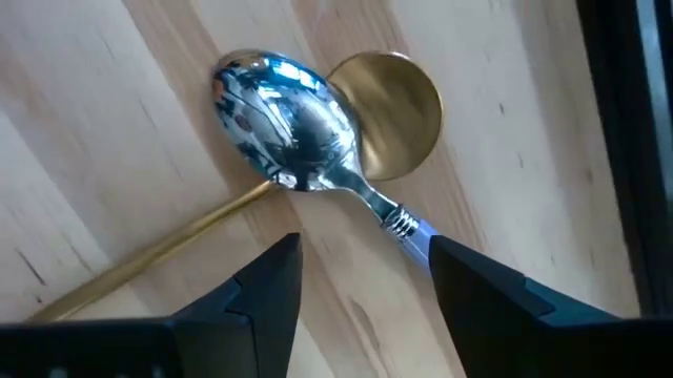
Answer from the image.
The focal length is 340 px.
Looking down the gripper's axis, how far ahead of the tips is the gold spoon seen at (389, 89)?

1.4cm

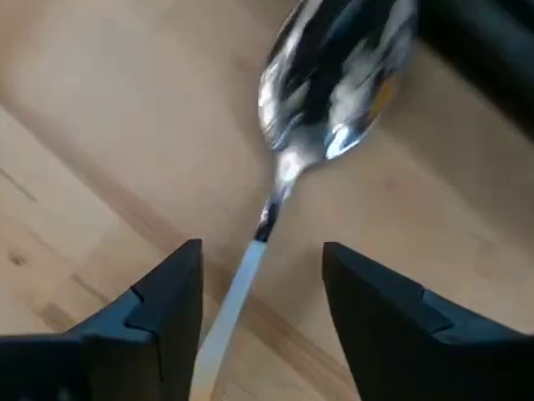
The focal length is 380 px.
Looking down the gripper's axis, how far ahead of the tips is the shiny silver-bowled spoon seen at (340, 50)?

0.8cm

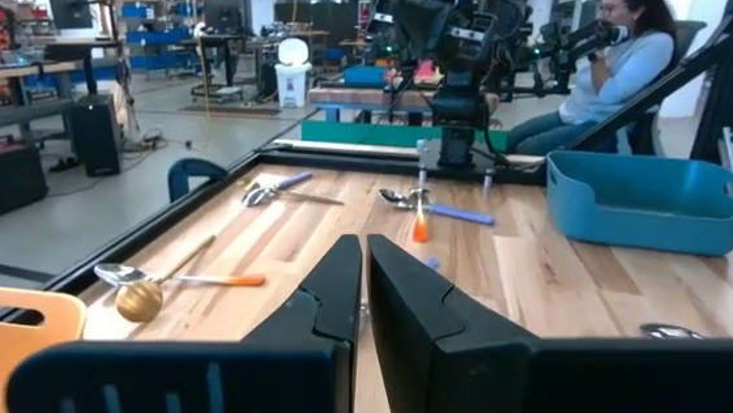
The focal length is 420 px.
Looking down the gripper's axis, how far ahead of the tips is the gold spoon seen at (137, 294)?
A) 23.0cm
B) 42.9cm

A)

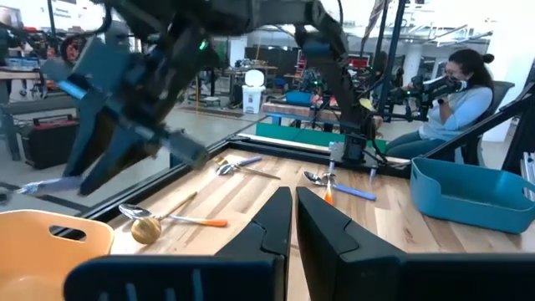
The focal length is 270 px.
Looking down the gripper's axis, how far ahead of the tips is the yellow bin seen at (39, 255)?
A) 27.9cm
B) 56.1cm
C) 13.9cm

C)

